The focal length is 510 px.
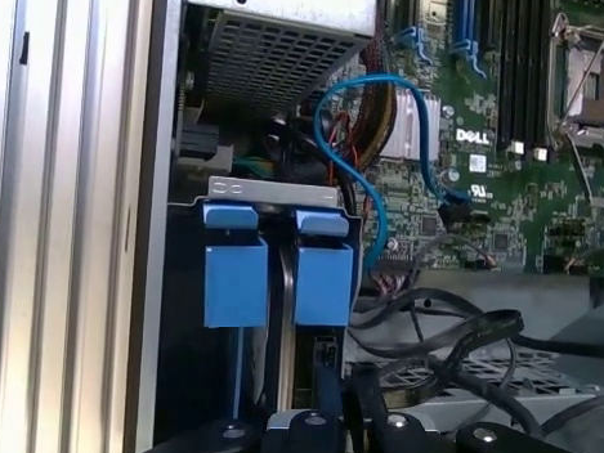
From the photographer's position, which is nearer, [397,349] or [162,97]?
[162,97]

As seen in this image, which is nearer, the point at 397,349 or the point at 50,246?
the point at 50,246

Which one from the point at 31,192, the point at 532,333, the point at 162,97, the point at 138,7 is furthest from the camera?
the point at 532,333

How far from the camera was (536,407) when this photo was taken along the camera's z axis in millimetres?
265

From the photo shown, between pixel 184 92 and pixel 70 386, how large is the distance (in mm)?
204

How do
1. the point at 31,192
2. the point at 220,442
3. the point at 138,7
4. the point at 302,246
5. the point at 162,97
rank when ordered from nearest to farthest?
the point at 220,442 → the point at 162,97 → the point at 302,246 → the point at 31,192 → the point at 138,7

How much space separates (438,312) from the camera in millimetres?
350

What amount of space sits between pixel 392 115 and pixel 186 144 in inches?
4.99

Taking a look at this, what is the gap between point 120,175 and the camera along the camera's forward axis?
30.8cm

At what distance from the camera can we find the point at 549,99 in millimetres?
368

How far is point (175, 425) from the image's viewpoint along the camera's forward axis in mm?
264

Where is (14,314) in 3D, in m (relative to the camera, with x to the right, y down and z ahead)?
(-0.163, 0.050, 0.286)

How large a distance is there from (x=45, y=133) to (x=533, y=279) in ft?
1.137

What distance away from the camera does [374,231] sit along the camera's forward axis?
0.328m

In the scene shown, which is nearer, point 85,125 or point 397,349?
point 85,125

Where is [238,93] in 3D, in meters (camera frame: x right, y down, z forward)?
(-0.030, -0.063, 0.243)

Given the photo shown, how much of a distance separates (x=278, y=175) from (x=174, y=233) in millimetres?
94

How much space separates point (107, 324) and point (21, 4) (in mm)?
194

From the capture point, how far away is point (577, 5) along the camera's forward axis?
0.377 m

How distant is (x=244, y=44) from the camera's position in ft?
0.594

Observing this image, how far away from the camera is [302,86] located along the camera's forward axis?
22.7 cm

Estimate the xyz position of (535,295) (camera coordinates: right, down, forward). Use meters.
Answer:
(0.174, 0.052, 0.380)

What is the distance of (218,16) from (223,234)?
0.226 feet
